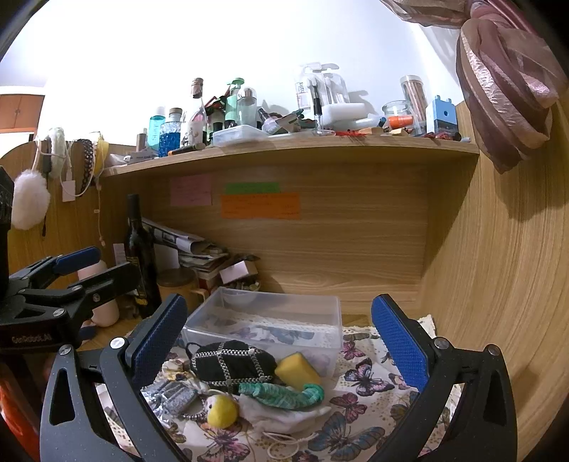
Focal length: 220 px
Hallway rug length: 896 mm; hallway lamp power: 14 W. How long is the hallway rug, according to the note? The hallway rug is 896 mm long.
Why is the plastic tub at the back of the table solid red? The plastic tub isn't red; it's clear.
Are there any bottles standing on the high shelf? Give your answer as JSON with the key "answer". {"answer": "yes"}
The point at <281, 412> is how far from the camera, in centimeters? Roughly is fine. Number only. 20
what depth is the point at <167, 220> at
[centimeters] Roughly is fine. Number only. 61
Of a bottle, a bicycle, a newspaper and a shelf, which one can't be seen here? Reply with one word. Bicycle
